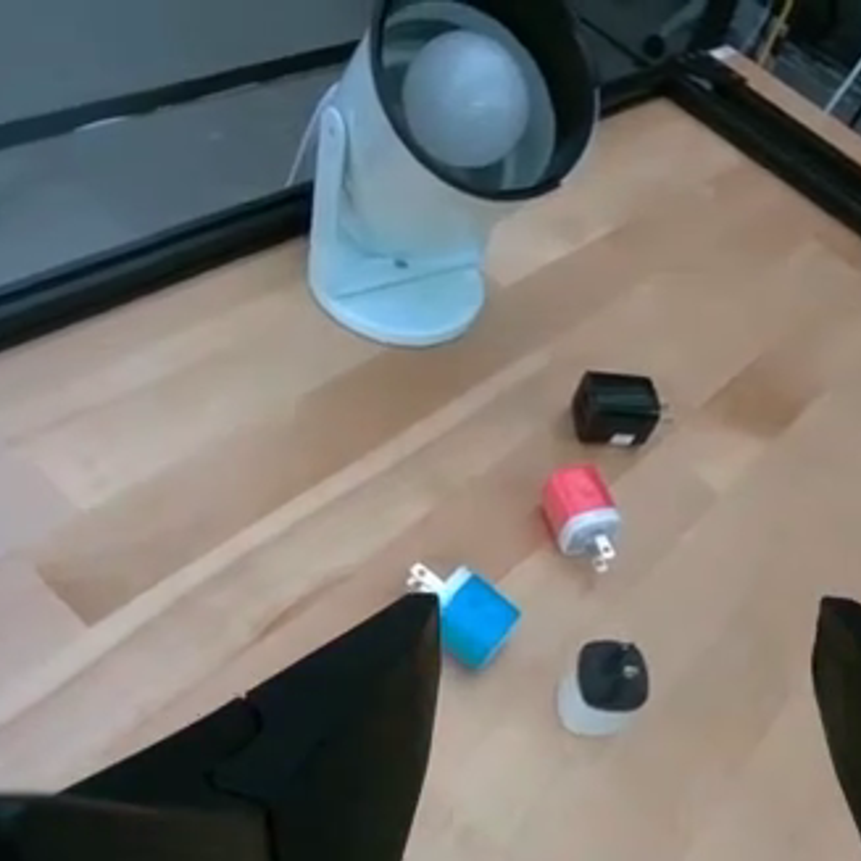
How far must the jaws travel forward to reach the level of the black block @ (x=617, y=409)? No need to be exact.
Answer: 36 cm
